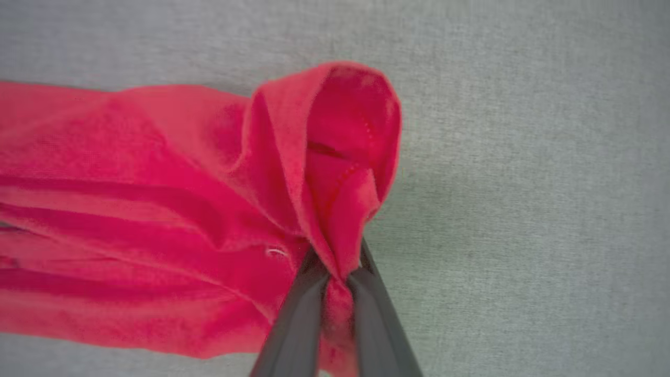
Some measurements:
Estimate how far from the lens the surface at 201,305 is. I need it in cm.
13.9 centimeters.
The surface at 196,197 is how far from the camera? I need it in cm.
It's 13.3 centimeters away.
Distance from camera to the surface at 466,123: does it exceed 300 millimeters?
no
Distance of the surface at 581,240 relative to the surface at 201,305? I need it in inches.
Approximately 8.7 inches.
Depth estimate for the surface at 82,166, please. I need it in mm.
Approximately 130 millimeters.
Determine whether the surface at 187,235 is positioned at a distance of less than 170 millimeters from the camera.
yes
